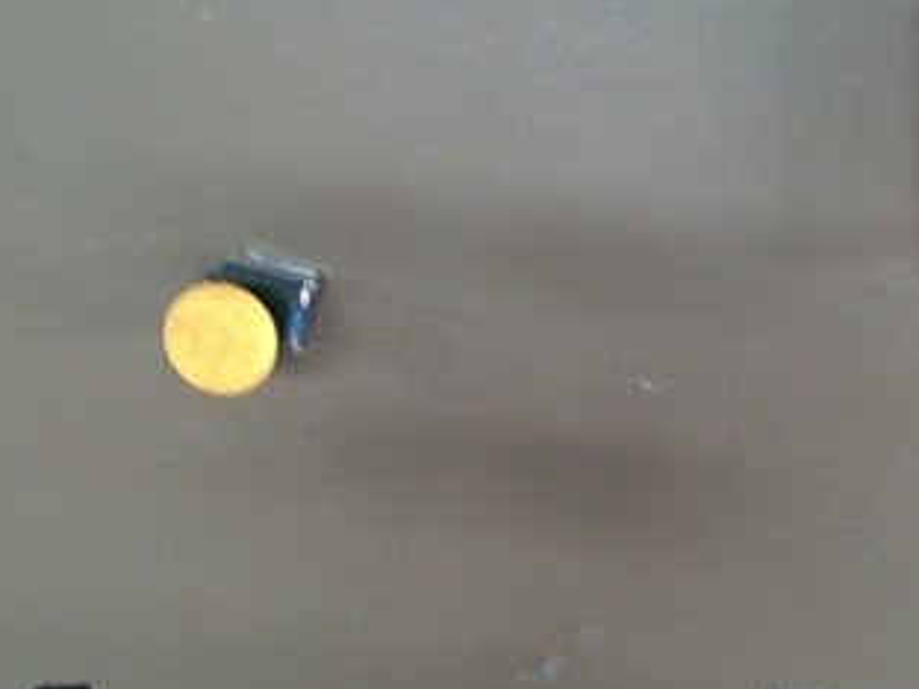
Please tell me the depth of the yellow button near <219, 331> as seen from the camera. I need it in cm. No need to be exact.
39 cm

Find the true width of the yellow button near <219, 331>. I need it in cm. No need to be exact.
4 cm

